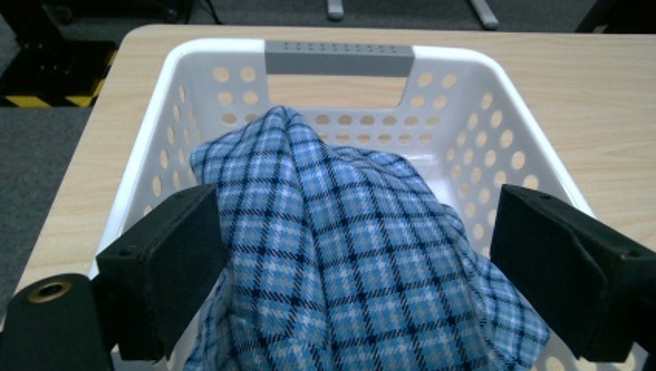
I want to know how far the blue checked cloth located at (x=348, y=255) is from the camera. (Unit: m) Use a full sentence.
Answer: From the viewpoint of this photo, the blue checked cloth located at (x=348, y=255) is 0.097 metres away.
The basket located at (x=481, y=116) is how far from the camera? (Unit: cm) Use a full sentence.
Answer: The basket located at (x=481, y=116) appears at a camera distance of 18.7 centimetres.
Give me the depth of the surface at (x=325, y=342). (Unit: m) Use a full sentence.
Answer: The estimated depth of the surface at (x=325, y=342) from the camera is 0.086 metres.
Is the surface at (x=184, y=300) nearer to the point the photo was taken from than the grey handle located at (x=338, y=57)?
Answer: yes
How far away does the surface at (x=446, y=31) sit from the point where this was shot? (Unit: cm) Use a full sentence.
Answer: The estimated depth of the surface at (x=446, y=31) from the camera is 34.2 centimetres.
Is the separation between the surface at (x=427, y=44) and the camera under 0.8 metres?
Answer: yes
